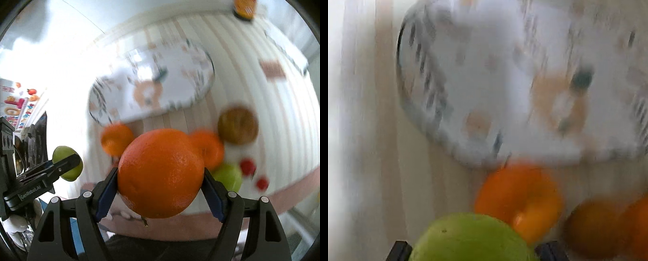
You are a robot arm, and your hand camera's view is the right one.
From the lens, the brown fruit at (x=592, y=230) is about 22.3 cm away.
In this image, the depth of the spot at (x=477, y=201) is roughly 21.4 cm.
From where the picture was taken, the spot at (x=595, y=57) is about 30.7 cm away.
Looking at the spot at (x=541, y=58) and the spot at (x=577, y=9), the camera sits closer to the spot at (x=541, y=58).
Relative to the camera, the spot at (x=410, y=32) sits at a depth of 25.2 cm.
